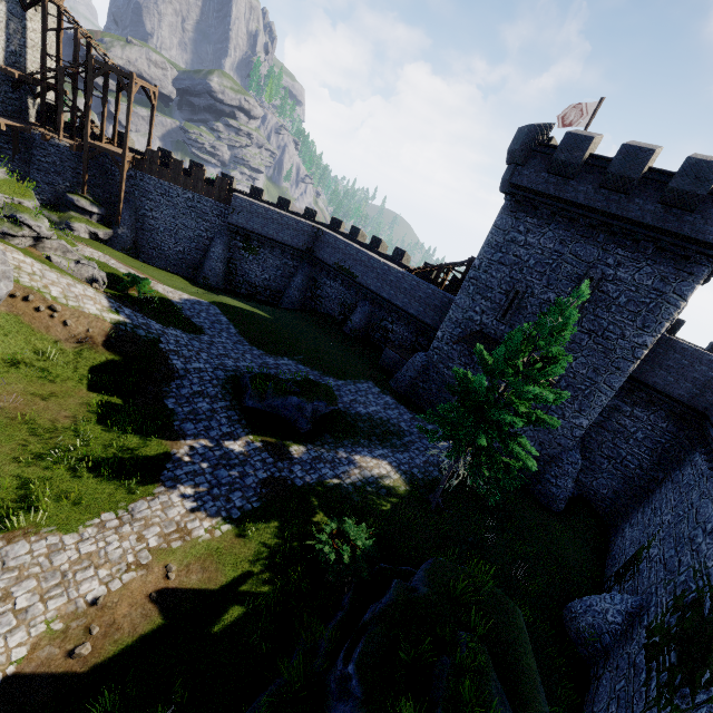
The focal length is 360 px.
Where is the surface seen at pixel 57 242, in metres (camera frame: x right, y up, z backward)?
(-15.05, 5.75, -17.94)

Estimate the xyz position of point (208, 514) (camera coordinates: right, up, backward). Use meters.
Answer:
(-4.81, -5.13, -11.61)

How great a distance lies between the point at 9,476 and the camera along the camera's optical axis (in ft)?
33.8

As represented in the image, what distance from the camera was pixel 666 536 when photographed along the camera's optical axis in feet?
45.8

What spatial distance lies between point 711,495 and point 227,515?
17264 mm

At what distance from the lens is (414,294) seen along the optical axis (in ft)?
91.0

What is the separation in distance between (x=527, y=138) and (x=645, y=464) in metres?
18.5

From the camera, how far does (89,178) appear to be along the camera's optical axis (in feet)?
102

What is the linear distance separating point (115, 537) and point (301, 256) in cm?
2894

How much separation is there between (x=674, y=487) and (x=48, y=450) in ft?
83.3

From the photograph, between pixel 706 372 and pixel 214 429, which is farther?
pixel 706 372

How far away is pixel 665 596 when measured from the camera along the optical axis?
36.9ft

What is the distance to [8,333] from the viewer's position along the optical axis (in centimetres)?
1309

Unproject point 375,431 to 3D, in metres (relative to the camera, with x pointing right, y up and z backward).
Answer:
(1.08, -4.16, -19.73)

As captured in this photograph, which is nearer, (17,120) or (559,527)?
(559,527)

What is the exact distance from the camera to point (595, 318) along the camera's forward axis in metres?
17.9

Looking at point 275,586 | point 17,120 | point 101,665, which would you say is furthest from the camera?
point 17,120

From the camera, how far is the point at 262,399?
16656 millimetres

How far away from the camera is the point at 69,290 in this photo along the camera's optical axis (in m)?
15.6

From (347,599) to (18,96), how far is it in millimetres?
44750

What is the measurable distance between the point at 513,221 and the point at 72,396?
22.5 metres

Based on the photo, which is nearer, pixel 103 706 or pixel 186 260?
pixel 103 706

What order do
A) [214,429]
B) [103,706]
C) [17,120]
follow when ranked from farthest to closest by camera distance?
[17,120], [214,429], [103,706]
